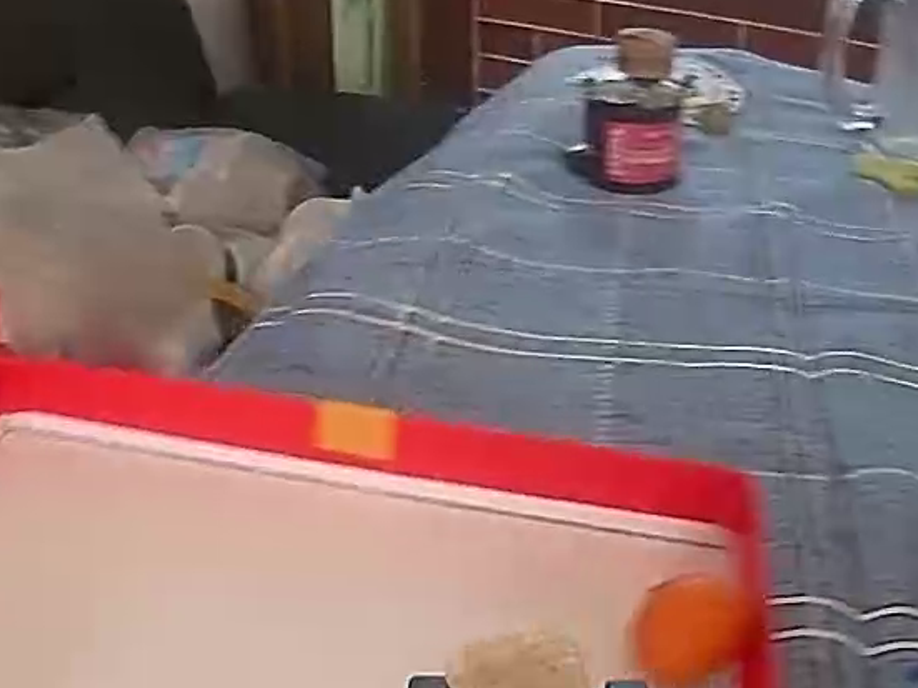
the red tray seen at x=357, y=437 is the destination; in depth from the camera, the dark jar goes closer
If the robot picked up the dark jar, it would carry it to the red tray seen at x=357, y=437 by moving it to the left in the frame.
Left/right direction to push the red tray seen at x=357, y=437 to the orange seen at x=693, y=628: right.
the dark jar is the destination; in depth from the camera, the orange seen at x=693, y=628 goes farther
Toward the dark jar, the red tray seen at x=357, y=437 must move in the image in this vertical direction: up.
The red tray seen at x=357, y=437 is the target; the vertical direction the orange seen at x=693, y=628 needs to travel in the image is up.
